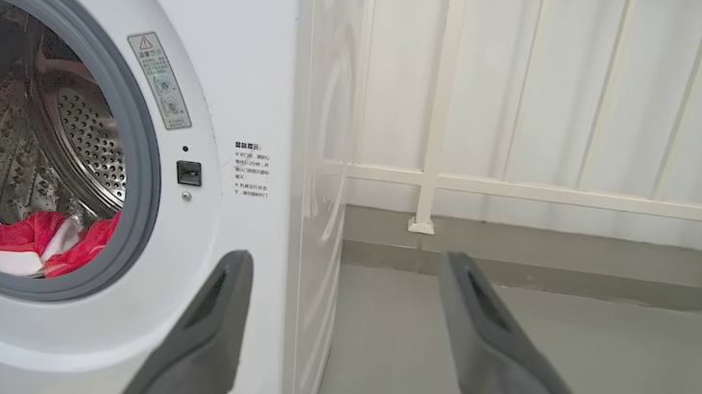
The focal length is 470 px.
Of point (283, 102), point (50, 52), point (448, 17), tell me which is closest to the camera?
point (283, 102)

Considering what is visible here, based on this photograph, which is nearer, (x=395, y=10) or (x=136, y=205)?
(x=136, y=205)

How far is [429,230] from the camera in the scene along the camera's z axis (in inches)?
54.42

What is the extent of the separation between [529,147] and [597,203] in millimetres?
247

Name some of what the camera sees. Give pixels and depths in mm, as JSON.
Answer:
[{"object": "white railing", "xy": [575, 195], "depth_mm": 1342}]

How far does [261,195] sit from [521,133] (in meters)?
1.177

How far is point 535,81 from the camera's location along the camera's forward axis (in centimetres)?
137.1

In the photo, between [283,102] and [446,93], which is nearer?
[283,102]

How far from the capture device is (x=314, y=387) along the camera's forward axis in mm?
730

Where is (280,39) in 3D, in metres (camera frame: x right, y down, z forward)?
(-0.055, -0.119, 0.363)

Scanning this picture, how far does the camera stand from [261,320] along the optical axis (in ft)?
1.458

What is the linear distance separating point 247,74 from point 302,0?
6.9cm

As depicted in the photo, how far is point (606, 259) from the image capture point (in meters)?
1.320

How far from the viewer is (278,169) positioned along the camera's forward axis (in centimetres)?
39.5

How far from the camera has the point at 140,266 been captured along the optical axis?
1.525 feet

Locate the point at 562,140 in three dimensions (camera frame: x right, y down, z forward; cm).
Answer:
(60.8, -16.4, 140.6)

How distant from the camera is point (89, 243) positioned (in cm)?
51.9

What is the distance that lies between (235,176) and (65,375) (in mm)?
325
